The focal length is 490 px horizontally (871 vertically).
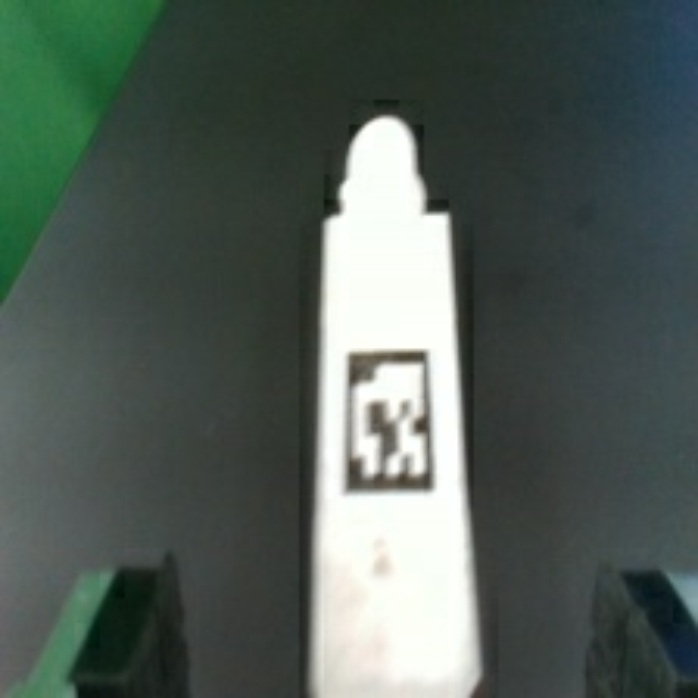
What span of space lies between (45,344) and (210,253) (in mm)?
51

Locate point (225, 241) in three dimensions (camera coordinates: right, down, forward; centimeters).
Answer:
(-4.2, -1.9, 16.1)

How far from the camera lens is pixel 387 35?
19.4cm

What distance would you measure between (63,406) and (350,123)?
0.106 m

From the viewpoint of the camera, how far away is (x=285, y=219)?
164 mm

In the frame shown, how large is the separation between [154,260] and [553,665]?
13.3 centimetres

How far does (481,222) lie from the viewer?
0.538ft

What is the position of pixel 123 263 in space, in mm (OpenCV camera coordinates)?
(-74, -15, 159)

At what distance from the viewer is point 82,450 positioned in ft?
0.454

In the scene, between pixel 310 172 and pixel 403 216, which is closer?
pixel 403 216

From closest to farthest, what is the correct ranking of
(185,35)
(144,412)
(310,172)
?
(144,412), (310,172), (185,35)

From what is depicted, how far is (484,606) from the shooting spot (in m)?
0.124

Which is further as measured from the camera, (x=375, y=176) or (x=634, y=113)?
(x=634, y=113)

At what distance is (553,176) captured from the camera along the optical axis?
17.0 centimetres

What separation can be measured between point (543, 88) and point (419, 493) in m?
0.123

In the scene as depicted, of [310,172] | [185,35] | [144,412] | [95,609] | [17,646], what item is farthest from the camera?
[185,35]

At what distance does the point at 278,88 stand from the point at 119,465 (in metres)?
0.094

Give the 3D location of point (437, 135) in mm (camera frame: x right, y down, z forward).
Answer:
(30, -42, 177)

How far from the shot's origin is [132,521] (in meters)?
0.132

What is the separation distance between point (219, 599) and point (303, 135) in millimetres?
96

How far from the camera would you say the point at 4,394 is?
0.473 feet

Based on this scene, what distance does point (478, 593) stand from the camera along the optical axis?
12.5 centimetres
